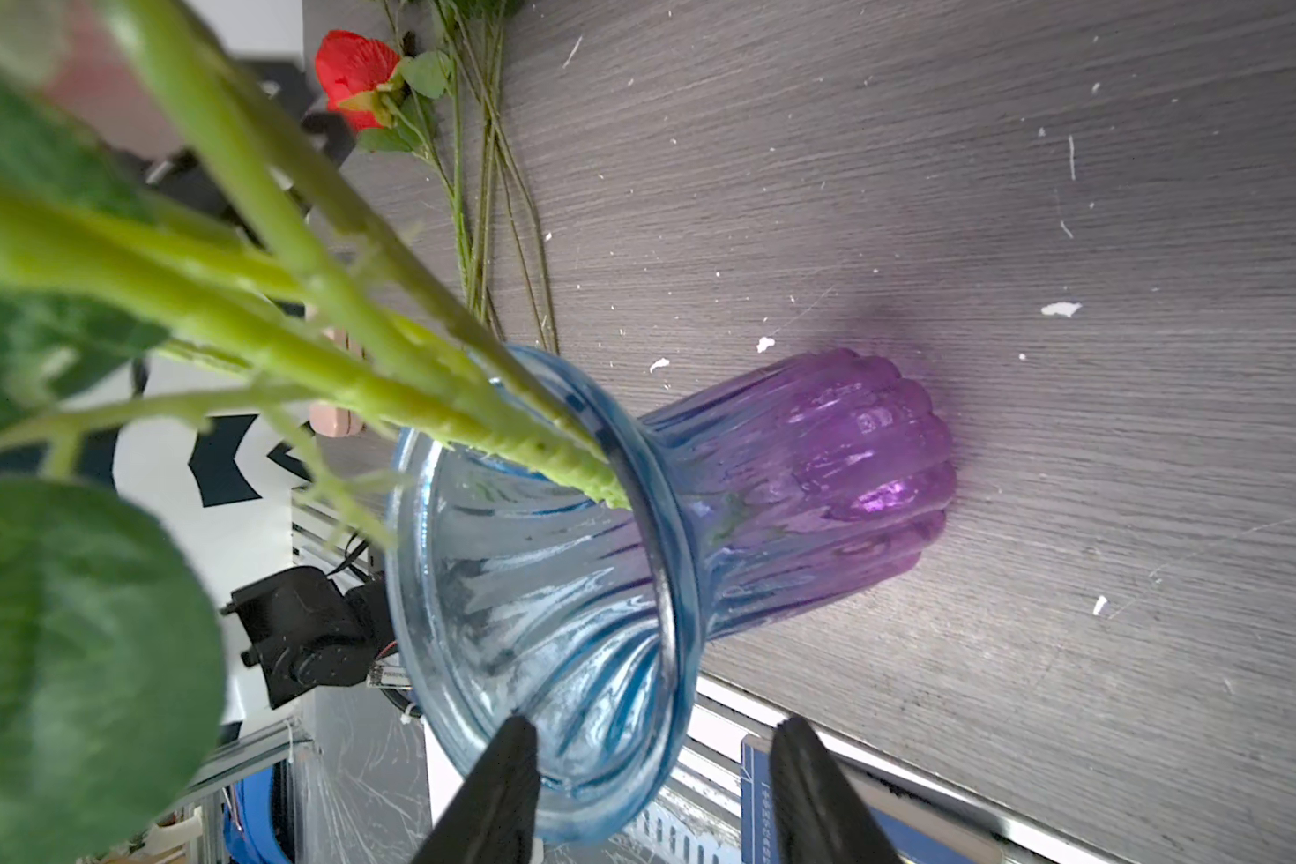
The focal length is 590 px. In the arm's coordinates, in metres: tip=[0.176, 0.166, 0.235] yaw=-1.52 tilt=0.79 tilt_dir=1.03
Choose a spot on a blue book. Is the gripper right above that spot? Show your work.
Blue book: pixel (950, 857)
Spot straight below the gripper: (996, 506)
Error right in the image ~ -0.011 m
Error up in the image ~ -0.151 m
Image right, in the arm's axes = (cos(yaw), sin(yaw)) = (cos(-1.52), sin(-1.52)) = (0.051, -0.999)
Image up, in the arm's axes = (-sin(yaw), cos(yaw)) = (0.999, 0.051)
Move = error right * image right + error up * image up = -0.011 * (0.051, -0.999) + (-0.151) * (0.999, 0.051) = (-0.151, 0.003) m
Goal = tip + move = (0.176, 0.166) + (-0.151, 0.003) = (0.025, 0.169) m
Length of the move = sqrt((-0.151)**2 + 0.003**2) = 0.151 m
Lined up (within 0.02 m)? 0.151 >= 0.02, so no
